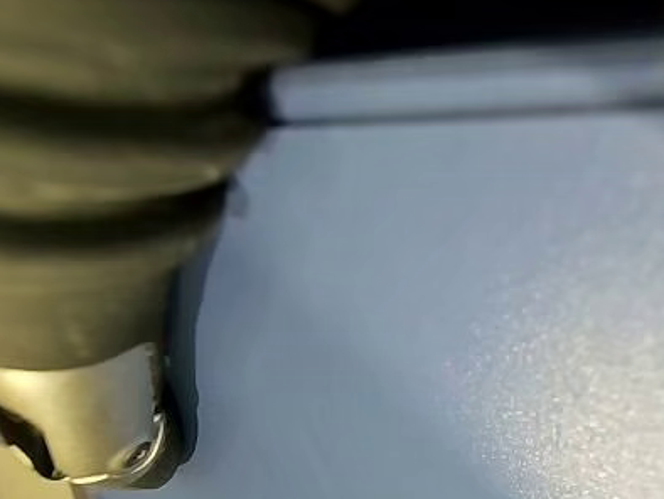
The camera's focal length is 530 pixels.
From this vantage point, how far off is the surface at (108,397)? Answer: 91 mm.
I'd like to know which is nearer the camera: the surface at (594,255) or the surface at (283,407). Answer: The surface at (594,255).
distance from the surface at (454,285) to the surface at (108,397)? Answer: 62 mm.
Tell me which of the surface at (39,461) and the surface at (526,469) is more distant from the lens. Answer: The surface at (39,461).
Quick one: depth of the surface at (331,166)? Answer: 73 mm.
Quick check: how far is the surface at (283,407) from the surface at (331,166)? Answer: 41 mm.
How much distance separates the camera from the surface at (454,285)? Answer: 70 mm.
